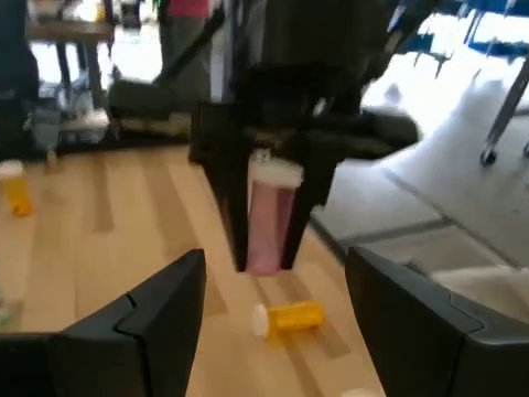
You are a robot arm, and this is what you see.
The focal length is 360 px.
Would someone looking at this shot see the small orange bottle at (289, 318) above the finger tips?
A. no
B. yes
A.

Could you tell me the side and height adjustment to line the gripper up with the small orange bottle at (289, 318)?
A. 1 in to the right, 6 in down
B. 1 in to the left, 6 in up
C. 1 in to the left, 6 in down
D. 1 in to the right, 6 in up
A.

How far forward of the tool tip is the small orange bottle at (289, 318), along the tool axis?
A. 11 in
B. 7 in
B.

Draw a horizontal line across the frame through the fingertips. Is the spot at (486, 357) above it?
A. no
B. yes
A.

